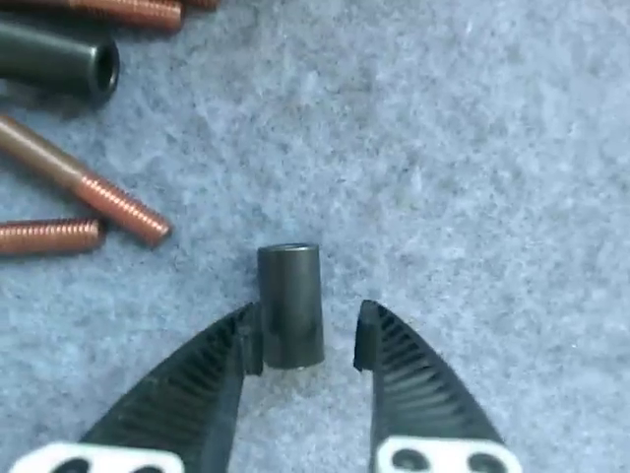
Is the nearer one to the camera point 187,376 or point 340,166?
point 187,376

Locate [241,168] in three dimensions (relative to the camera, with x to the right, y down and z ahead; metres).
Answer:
(-0.025, -0.022, 0.140)

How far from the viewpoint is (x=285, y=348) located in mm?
117

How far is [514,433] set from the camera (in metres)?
0.15

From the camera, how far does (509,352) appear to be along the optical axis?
0.14 meters

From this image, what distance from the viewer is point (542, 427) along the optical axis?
14.7 centimetres

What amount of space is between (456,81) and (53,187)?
13.0 centimetres

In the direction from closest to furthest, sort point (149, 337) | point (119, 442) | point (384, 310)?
point (119, 442), point (384, 310), point (149, 337)

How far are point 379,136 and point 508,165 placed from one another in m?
0.04

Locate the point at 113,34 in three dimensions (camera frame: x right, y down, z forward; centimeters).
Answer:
(-6.4, -6.2, 13.6)

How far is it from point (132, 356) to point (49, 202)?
5.5 centimetres

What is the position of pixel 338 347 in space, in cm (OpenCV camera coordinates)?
(0.5, 3.6, 14.3)

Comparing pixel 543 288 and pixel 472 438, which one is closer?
pixel 472 438

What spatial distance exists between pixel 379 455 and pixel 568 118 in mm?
120

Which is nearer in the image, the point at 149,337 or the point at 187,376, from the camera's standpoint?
the point at 187,376

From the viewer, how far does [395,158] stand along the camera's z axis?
5.51 inches

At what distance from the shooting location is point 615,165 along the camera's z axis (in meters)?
0.14

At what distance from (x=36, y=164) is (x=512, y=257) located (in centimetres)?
14.5

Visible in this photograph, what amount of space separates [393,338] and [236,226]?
0.06 m

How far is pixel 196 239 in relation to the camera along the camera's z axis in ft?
0.46

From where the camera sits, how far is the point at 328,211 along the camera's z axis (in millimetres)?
141

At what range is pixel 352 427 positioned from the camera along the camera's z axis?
14.5 cm

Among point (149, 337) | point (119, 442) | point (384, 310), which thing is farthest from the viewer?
point (149, 337)
